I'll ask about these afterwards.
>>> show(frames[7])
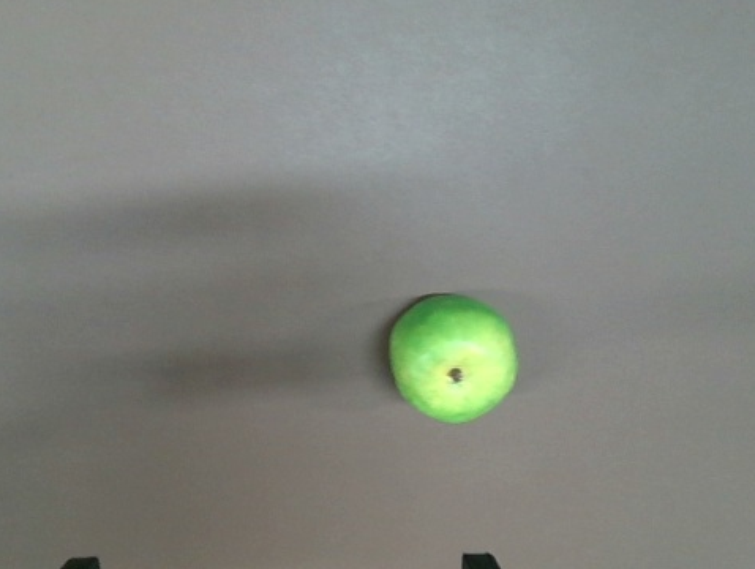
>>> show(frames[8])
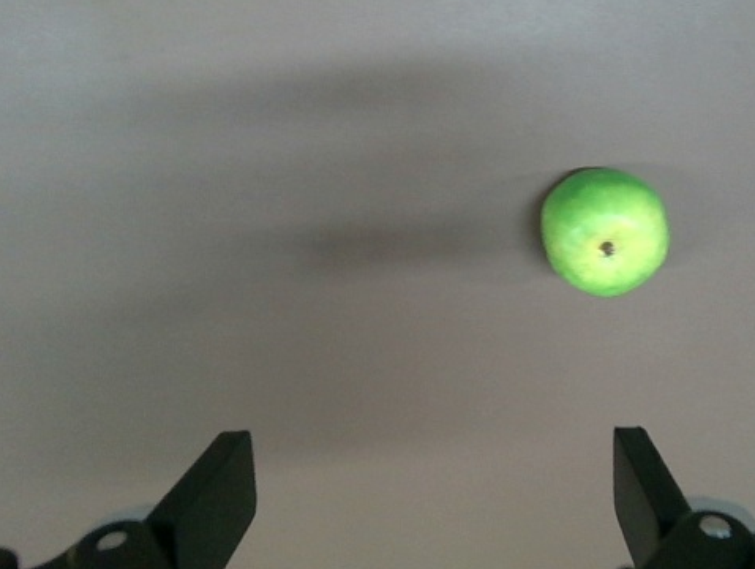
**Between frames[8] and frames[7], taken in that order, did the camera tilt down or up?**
up

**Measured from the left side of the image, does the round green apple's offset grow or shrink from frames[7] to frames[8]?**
grow

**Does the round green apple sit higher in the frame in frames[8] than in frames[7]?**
yes

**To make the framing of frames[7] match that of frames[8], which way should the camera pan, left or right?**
left

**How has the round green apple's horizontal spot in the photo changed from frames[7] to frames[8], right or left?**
right

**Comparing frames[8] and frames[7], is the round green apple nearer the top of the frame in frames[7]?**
no

